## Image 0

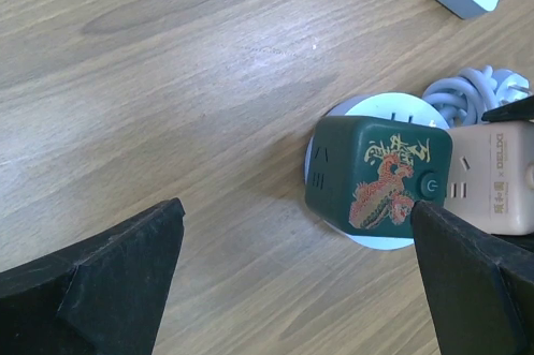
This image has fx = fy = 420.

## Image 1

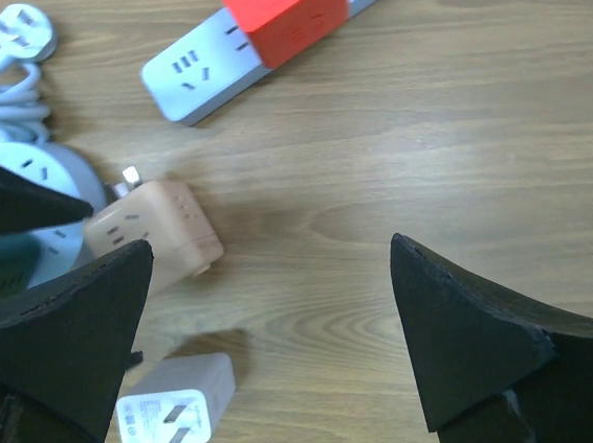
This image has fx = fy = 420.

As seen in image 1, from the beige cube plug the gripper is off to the right.
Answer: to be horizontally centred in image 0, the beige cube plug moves left.
